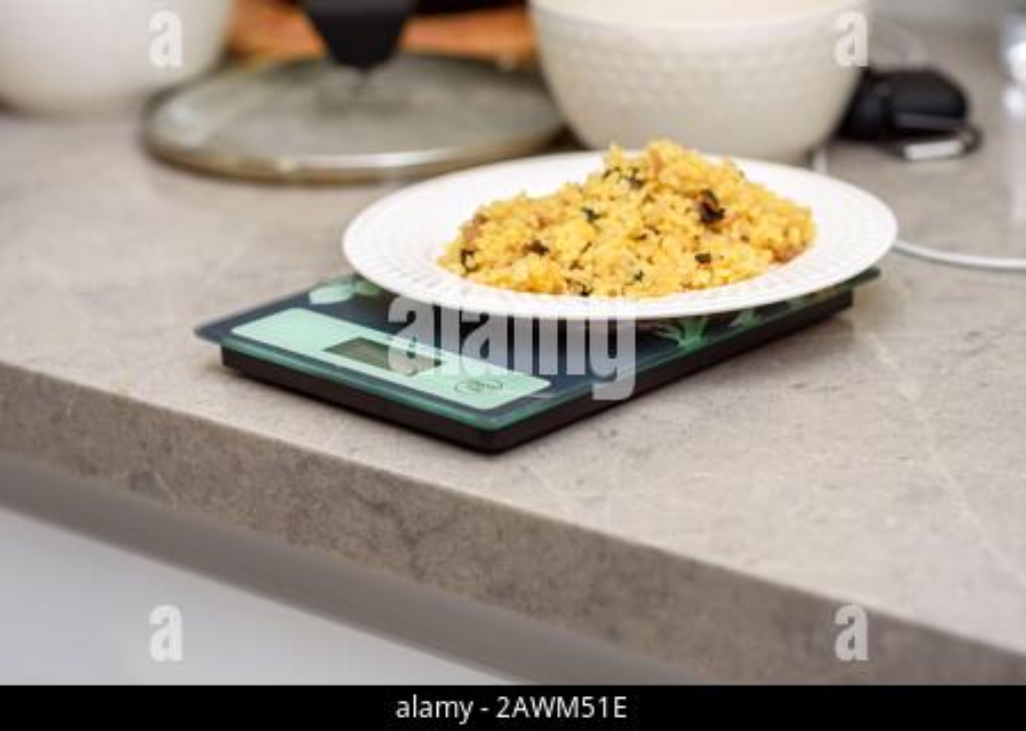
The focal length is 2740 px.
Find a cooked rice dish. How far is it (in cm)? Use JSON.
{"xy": [636, 229], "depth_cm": 111.9}
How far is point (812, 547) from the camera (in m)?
0.973
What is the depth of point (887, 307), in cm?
117.4
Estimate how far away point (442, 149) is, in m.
1.371
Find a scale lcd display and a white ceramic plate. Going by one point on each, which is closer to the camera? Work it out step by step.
Scale lcd display: at (382, 357), depth ≈ 108.7 cm
White ceramic plate: at (453, 199), depth ≈ 120.6 cm
Compare the depths: 108.7 < 120.6
Closer to the camera: scale lcd display
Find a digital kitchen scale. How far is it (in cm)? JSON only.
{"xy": [481, 357], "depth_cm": 108.3}
